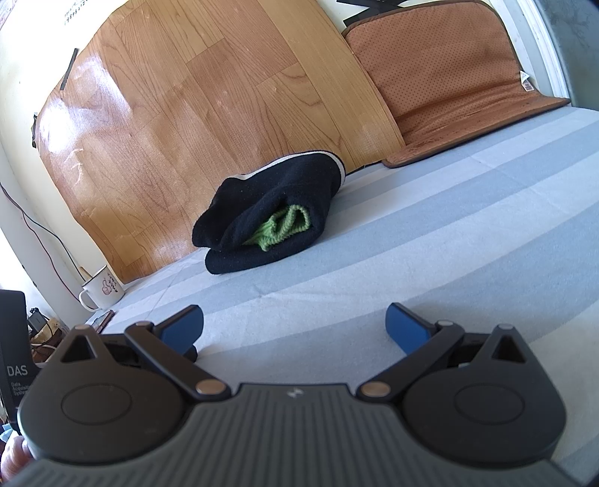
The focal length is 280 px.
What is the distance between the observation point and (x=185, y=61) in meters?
0.38

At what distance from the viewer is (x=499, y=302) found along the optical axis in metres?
0.13

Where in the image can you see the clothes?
(270, 217)

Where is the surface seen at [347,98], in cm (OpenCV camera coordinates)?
(7.7, -22.8, 37.7)

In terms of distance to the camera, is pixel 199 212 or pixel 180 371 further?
pixel 199 212

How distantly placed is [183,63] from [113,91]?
17.2 centimetres

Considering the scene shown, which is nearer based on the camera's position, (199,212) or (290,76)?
(290,76)

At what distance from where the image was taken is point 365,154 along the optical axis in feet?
1.35

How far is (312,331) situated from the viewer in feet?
0.66

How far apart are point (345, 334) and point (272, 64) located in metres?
0.40

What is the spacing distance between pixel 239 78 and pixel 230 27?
9.8 cm

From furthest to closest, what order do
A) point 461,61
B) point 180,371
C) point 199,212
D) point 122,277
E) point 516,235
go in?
point 122,277 > point 199,212 > point 461,61 > point 516,235 > point 180,371

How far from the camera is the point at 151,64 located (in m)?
0.38

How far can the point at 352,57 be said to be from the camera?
0.34 m

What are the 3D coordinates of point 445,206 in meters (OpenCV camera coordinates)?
(0.142, -0.039, 0.238)

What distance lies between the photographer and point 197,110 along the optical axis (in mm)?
422

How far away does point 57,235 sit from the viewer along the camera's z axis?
0.70 metres

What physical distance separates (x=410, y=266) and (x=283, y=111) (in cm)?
32.7
